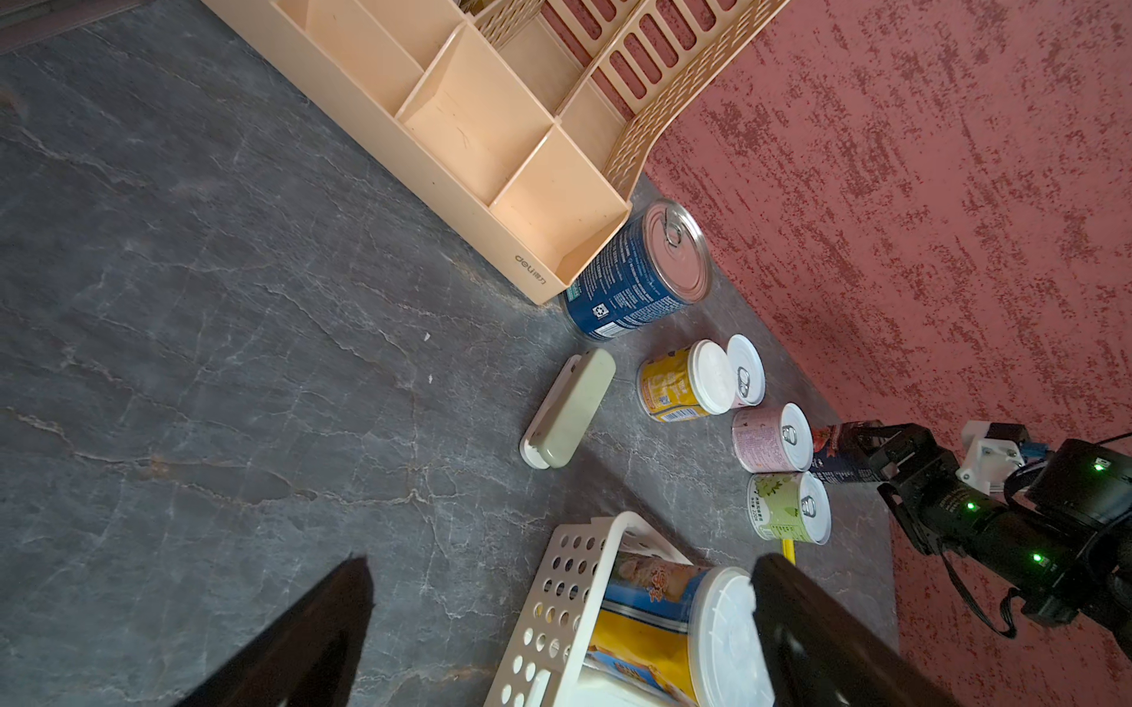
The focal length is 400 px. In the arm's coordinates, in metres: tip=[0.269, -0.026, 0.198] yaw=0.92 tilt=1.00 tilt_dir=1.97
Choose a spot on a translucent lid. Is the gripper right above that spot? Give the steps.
Translucent lid: pixel (725, 649)
Where the gripper would land: (365, 534)
Error right in the image ~ 0.134 m
Error up in the image ~ -0.046 m
Image right, in the arm's axes = (cos(yaw), sin(yaw)) = (cos(0.92), sin(0.92)) = (0.606, 0.796)
Image up, in the arm's axes = (-sin(yaw), cos(yaw)) = (-0.796, 0.606)
Move = error right * image right + error up * image up = 0.134 * (0.606, 0.796) + (-0.046) * (-0.796, 0.606) = (0.118, 0.079) m
New position = tip + move = (0.269, -0.026) + (0.118, 0.079) = (0.387, 0.053) m
Length of the move = sqrt(0.118**2 + 0.079**2) = 0.142 m
Lined up (within 0.02 m)? 0.142 >= 0.02, so no
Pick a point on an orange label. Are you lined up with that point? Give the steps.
Orange label: pixel (670, 401)
Where the gripper would land: (365, 534)
Error right in the image ~ 0.251 m
Error up in the image ~ 0.104 m
Image right, in the arm's axes = (cos(yaw), sin(yaw)) = (cos(0.92), sin(0.92)) = (0.606, 0.796)
Image up, in the arm's axes = (-sin(yaw), cos(yaw)) = (-0.796, 0.606)
Move = error right * image right + error up * image up = 0.251 * (0.606, 0.796) + 0.104 * (-0.796, 0.606) = (0.069, 0.263) m
New position = tip + move = (0.269, -0.026) + (0.069, 0.263) = (0.338, 0.237) m
Length of the move = sqrt(0.069**2 + 0.263**2) = 0.272 m
Lined up (within 0.02 m)? 0.272 >= 0.02, so no
